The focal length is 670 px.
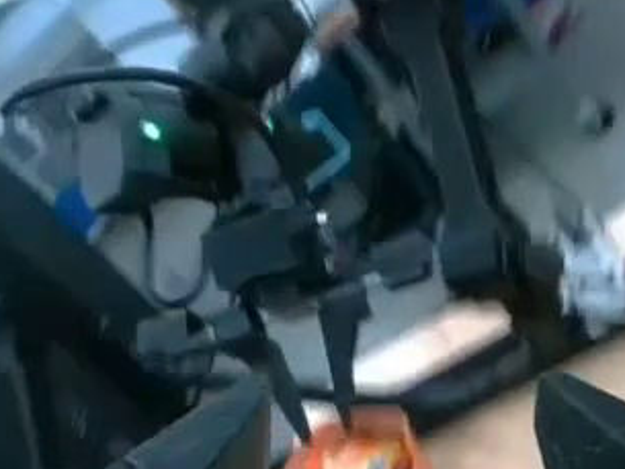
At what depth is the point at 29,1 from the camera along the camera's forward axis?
4.25 metres

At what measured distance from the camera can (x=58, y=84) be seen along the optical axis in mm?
409

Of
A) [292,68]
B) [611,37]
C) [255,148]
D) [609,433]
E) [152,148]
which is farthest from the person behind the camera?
[611,37]

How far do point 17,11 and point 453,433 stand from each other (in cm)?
437.0

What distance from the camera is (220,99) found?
41.9 centimetres

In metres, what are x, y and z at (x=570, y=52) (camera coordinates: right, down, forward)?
(1.295, -0.909, 3.342)

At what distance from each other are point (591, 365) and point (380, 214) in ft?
7.59

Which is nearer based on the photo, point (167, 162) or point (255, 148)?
point (167, 162)

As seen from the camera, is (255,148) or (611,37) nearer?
(255,148)

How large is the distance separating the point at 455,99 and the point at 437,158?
53mm

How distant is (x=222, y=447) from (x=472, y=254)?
1.642 ft

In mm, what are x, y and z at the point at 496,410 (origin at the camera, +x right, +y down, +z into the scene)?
(178, 170, 622)

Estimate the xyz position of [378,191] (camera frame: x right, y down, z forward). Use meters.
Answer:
(0.282, -0.179, 2.853)

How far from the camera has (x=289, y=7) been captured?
487 millimetres

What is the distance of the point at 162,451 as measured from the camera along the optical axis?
0.245 feet

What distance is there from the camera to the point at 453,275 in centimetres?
56.7

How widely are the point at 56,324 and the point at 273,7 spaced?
358 millimetres

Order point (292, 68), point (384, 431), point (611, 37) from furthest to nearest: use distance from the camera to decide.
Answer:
point (611, 37), point (384, 431), point (292, 68)

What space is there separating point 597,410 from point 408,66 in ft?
1.78

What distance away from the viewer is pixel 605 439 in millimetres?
79

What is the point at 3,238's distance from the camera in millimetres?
607

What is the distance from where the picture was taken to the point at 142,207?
389 mm

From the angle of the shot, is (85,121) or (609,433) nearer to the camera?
(609,433)
